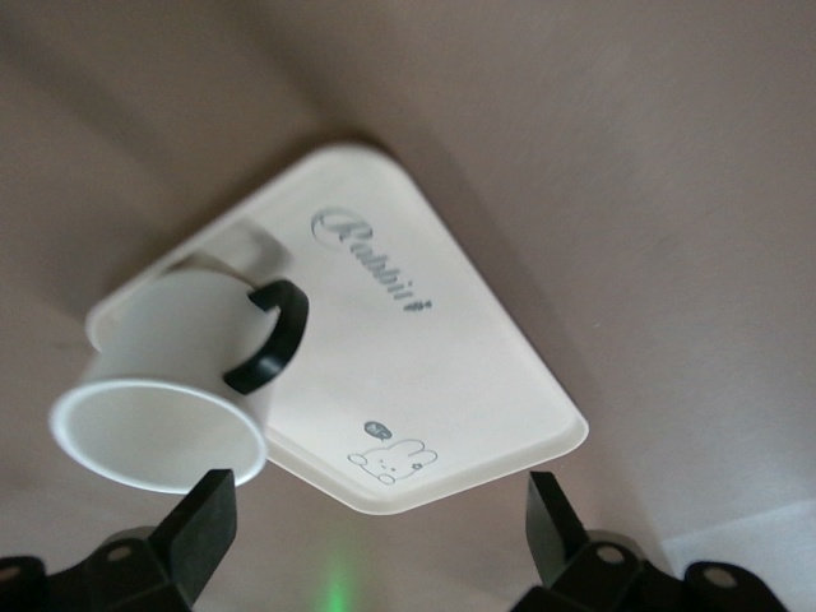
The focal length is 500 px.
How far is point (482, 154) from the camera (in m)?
0.24
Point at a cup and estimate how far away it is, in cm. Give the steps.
Location: (162, 411)
Edge pixels: (143, 487), (208, 270)
Span in the image = √((208 - 143)² + (487 - 270)²) = 227 px
Actual span ≈ 11.9 cm
Depth = focal length × actual span / span in the image = 500 × 11.9 / 227 = 26.2 cm
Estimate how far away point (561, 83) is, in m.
0.22
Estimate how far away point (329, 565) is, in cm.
55.0
